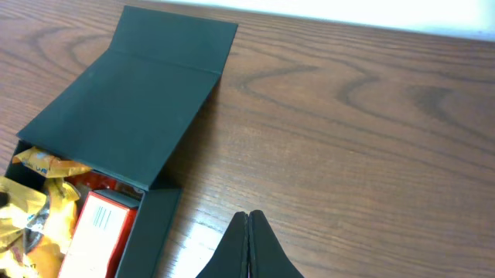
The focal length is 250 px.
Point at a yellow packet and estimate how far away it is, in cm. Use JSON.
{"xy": [52, 167], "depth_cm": 29.6}
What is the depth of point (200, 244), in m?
0.321
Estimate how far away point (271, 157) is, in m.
0.318
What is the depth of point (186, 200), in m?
0.334
